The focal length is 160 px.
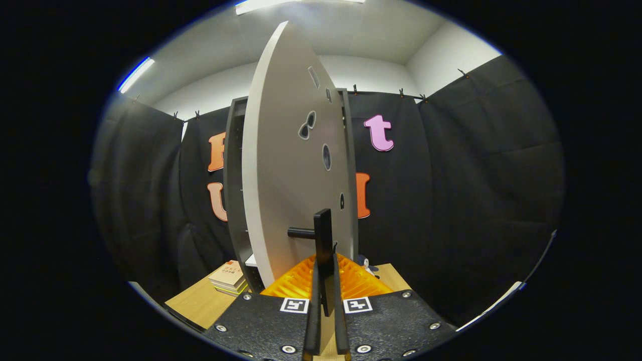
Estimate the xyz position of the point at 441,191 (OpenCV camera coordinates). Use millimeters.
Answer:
(731, 30, 852)

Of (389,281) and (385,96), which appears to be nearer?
(389,281)

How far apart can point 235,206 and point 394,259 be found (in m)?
0.97

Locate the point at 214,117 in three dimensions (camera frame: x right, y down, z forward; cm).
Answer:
(-83.1, -59.9, 91.4)

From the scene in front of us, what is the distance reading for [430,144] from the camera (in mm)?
906

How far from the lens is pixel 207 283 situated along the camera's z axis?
0.53m

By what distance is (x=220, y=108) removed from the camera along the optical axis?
98.7cm

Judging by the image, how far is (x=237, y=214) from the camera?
0.45 meters

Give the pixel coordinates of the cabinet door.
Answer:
(295, 170)

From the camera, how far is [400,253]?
89.9 cm

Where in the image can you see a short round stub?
[300,232]

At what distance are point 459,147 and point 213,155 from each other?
152.7 cm

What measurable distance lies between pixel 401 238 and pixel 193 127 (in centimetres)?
176.9

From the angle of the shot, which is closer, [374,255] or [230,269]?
[230,269]

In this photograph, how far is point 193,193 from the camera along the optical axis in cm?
84.8

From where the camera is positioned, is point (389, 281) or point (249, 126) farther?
point (389, 281)

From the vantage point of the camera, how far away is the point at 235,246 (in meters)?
0.41

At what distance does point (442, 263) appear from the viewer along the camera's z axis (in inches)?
30.97

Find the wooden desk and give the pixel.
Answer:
[197,303]

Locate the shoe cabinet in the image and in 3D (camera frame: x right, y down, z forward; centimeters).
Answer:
(234, 175), at (-27.7, -4.0, 44.7)

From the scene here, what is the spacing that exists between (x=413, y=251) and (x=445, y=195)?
46.2 cm

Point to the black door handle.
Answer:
(323, 245)
